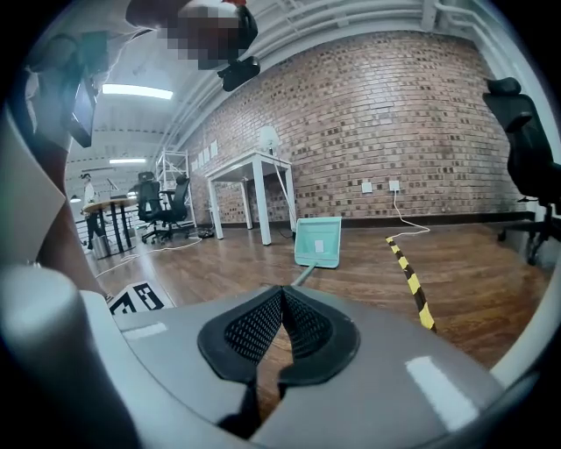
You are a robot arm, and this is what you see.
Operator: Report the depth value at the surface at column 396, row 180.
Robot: 3.1 feet
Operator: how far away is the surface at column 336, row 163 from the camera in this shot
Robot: 3.9 feet
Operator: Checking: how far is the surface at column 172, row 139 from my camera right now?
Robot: 8.7 feet
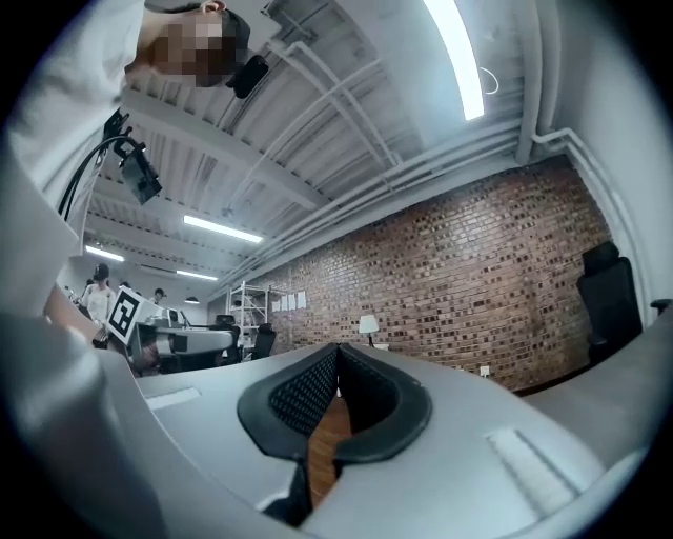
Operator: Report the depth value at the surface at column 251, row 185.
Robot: 6.4 feet
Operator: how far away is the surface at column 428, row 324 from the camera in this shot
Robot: 4.9 feet
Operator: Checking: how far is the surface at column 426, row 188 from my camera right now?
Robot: 5.8 feet
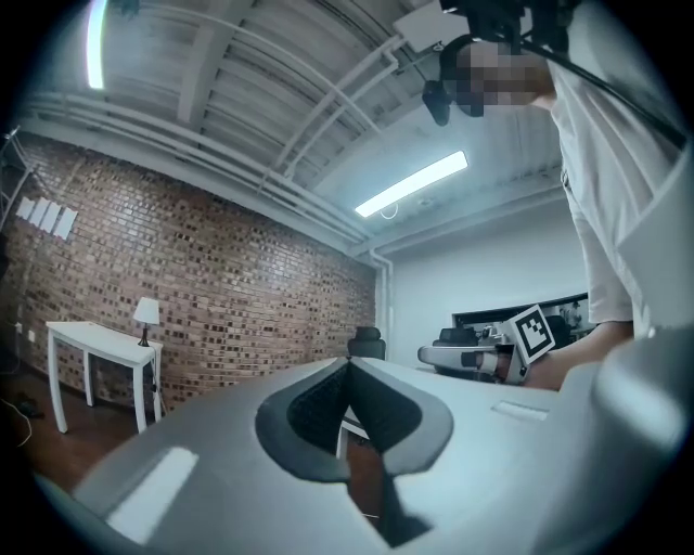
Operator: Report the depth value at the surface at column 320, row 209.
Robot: 6.7 feet
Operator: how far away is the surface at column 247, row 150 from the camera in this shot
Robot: 4.9 feet
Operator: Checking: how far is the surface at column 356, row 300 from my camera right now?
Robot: 9.0 feet
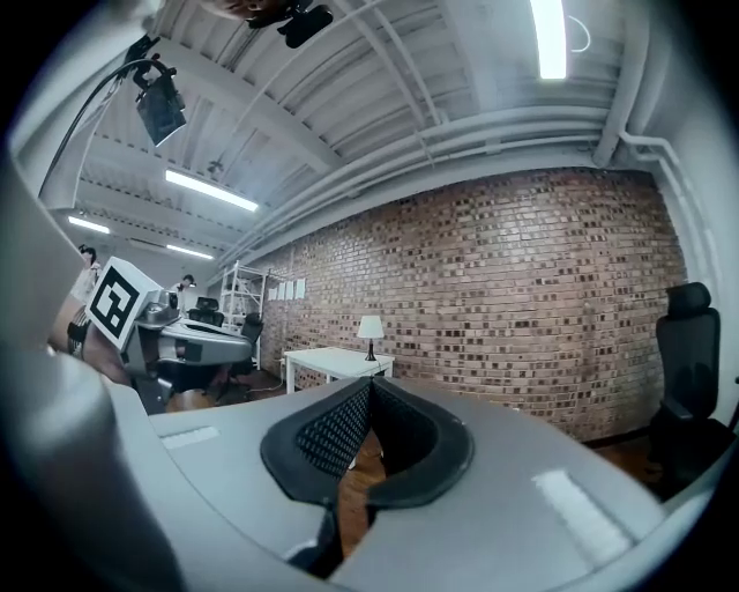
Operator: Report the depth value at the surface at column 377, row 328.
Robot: 4.4 feet
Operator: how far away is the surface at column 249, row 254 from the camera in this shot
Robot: 12.7 feet
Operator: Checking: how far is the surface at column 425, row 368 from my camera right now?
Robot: 4.4 feet
